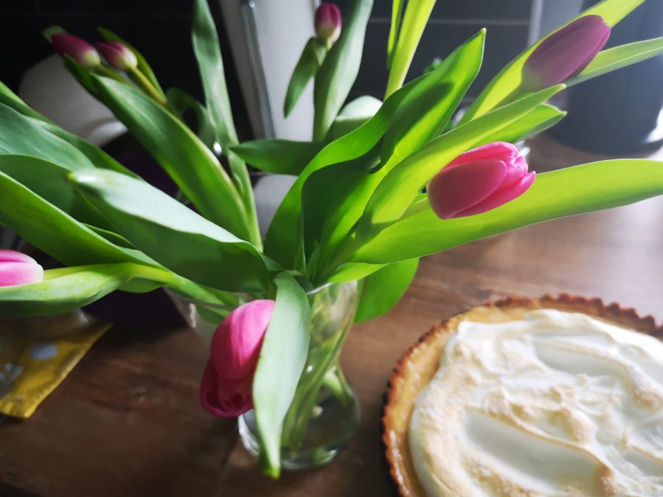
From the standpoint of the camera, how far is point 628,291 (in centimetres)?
52

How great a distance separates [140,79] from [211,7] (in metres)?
0.50

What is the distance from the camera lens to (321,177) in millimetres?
260

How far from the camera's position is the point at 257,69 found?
21.8 inches

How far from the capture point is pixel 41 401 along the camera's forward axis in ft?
1.59

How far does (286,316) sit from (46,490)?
32 cm

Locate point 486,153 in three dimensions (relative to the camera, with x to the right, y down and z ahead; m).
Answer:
(0.06, -0.03, 0.20)

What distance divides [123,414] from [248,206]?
233mm

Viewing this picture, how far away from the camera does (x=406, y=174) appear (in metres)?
0.23

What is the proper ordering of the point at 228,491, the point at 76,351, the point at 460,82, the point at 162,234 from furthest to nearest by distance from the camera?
the point at 76,351, the point at 228,491, the point at 460,82, the point at 162,234

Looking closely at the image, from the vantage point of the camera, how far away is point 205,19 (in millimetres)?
354

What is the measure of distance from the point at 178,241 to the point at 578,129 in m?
0.61

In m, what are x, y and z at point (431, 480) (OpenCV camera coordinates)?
(0.06, 0.14, 0.33)

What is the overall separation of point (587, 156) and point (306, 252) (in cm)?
51

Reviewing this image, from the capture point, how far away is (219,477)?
423mm

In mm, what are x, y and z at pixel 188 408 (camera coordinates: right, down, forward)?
(-121, 136, 471)

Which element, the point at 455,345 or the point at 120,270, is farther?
the point at 455,345

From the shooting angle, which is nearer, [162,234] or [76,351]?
[162,234]

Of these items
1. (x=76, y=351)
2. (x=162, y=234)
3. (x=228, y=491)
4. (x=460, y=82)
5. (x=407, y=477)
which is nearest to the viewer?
(x=162, y=234)

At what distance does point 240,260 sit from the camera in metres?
0.26

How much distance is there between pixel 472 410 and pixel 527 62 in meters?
0.22

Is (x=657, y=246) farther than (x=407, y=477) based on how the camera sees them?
Yes

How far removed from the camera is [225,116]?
360 millimetres
